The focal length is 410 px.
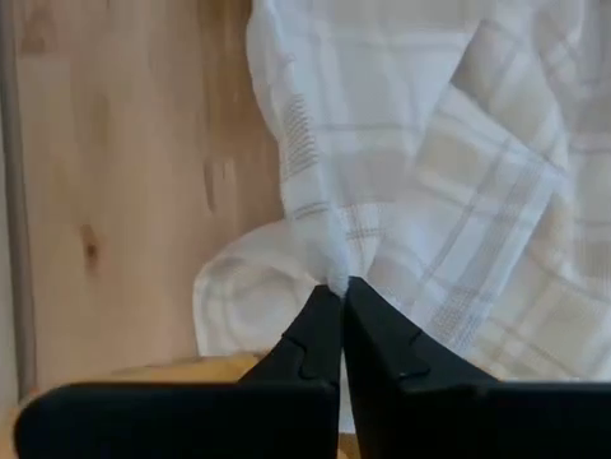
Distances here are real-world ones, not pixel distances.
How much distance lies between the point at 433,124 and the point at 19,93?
0.725ft

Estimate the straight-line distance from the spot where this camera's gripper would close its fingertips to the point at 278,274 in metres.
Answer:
0.12

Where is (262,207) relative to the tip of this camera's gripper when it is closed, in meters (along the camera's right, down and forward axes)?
(-0.031, -0.032, 0.117)

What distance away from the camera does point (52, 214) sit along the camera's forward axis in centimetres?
22.3

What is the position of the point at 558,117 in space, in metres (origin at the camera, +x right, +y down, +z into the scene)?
(0.130, -0.057, 0.213)

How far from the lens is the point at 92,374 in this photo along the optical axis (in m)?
0.23

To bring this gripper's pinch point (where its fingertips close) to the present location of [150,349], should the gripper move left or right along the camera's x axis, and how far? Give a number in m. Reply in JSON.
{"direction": "left", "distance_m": 0.095}

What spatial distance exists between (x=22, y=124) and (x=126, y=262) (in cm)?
9.5

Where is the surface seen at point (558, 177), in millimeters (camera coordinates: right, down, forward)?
(127, -26, 208)

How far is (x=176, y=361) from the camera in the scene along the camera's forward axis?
230 millimetres

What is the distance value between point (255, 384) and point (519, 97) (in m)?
0.22

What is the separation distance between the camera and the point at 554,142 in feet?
0.69

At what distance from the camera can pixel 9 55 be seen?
0.22 m

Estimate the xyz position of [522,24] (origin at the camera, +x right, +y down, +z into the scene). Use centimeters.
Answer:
(11.2, -10.5, 21.4)

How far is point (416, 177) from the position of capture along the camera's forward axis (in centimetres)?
18.8

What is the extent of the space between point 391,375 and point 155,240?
18.8cm

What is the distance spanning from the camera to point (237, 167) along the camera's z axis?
22.7 centimetres

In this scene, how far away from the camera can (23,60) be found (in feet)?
0.73

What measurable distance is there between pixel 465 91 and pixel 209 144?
0.14 meters

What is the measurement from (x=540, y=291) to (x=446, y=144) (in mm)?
89

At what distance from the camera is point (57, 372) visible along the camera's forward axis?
225mm

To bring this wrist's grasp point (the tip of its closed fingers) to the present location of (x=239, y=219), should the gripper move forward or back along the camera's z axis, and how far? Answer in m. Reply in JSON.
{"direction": "forward", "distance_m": 0.116}
